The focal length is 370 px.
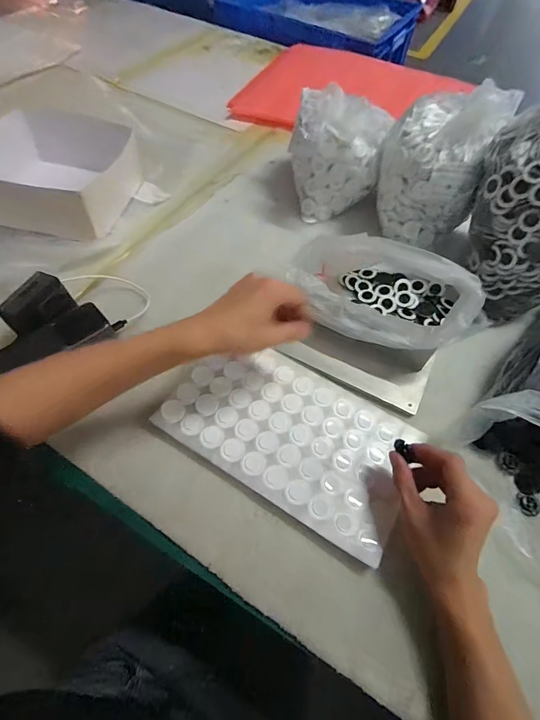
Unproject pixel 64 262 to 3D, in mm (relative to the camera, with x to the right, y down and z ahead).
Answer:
(-305, -145, 546)

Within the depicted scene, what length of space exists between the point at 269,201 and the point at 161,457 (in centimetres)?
50.6

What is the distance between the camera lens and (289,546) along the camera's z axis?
0.386 metres

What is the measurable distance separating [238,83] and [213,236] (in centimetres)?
65.3

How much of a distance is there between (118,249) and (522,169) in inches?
22.21

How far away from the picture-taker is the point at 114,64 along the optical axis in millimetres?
973

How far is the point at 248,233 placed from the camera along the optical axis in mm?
617

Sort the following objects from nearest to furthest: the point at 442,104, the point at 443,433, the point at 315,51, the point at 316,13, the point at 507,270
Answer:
the point at 443,433
the point at 507,270
the point at 442,104
the point at 315,51
the point at 316,13

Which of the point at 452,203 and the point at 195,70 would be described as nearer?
the point at 452,203

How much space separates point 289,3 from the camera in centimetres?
115.6

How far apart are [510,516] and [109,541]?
42.9 centimetres

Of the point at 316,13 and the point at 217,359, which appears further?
the point at 316,13

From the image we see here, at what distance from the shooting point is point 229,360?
475mm

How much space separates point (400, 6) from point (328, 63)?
0.417 meters

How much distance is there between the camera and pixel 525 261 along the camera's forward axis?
0.486 m

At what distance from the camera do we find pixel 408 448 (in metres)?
0.371

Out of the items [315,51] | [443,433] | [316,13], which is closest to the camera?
[443,433]

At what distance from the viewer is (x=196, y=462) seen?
419 mm

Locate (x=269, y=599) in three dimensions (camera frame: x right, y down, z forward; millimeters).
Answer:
(-1, 235, 360)

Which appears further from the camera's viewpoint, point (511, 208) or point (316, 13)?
point (316, 13)

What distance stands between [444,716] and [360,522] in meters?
0.158

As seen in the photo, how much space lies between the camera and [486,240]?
1.688 feet

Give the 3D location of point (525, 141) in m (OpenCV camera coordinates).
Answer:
(0.311, -0.266, 0.448)
